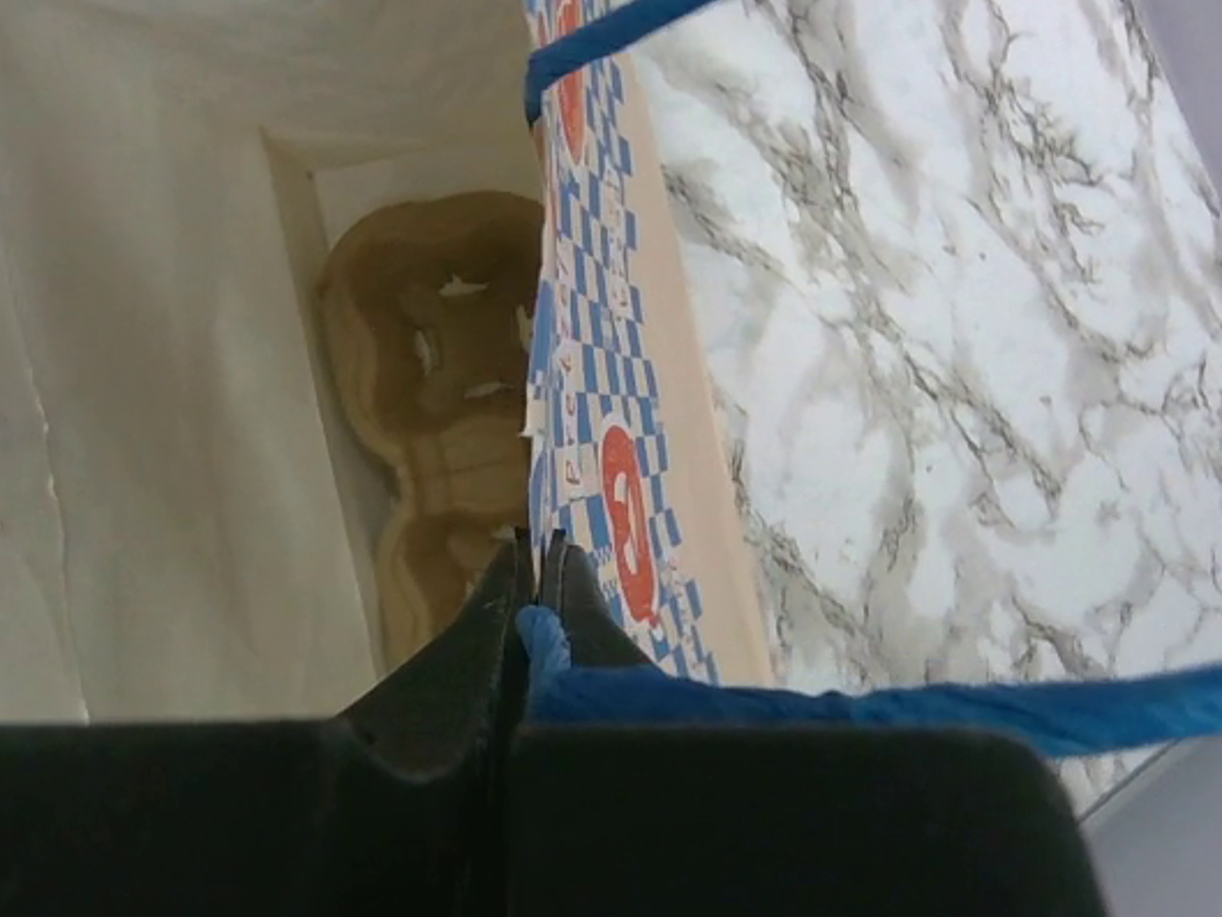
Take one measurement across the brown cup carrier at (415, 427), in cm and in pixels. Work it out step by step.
Physical span ≈ 7.1 cm
Edges: (349, 424), (519, 433)
Span in the image = √((519 - 349)² + (433 - 424)²) = 170 px
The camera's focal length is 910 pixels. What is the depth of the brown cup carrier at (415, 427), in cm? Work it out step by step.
Distance = focal length × physical span / span in the image = 910 × 7.1 / 170 = 38.0 cm
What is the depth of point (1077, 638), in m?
0.518
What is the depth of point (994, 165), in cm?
49.7
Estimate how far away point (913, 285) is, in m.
0.485
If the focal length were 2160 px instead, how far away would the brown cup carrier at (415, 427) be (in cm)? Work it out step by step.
Distance = focal length × physical span / span in the image = 2160 × 7.1 / 170 = 90.2 cm
